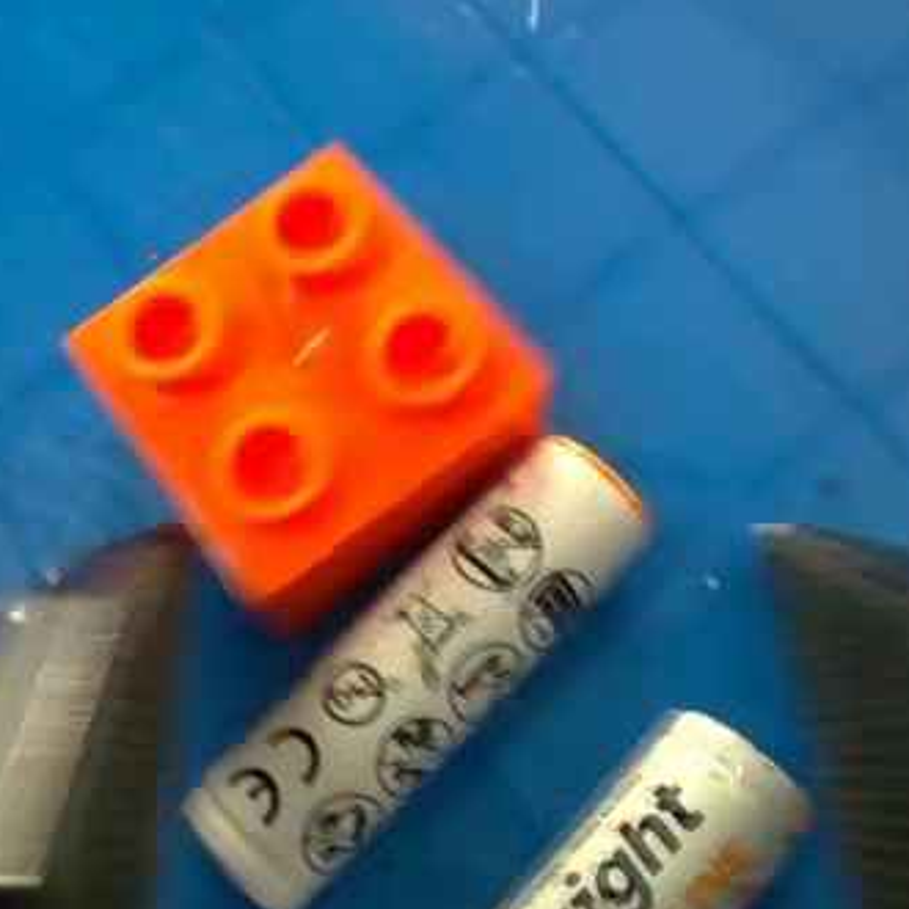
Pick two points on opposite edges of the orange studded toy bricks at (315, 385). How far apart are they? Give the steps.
Real size ≈ 3.3 cm
Edge pixels: (170, 491), (466, 275)
Size in the image = √((466 - 170)² + (491 - 275)²) = 366 px
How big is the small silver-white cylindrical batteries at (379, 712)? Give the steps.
Real size ≈ 5.1 cm
Edge pixels: (226, 871), (612, 474)
Size in the image = √((612 - 226)² + (871 - 474)²) = 554 px
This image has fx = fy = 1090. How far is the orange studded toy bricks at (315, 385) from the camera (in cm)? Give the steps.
Depth = focal length · real size / size in the image = 1090 · 3.3 / 366 = 9.8 cm
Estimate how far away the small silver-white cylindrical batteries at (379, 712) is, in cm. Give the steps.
Depth = focal length · real size / size in the image = 1090 · 5.1 / 554 = 10.0 cm
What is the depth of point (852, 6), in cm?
12.8
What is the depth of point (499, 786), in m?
0.106
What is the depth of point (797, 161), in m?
0.123
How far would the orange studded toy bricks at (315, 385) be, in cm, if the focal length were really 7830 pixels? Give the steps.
Depth = focal length · real size / size in the image = 7830 · 3.3 / 366 = 70.6 cm
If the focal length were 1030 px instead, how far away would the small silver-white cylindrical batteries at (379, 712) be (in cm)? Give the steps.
Depth = focal length · real size / size in the image = 1030 · 5.1 / 554 = 9.5 cm
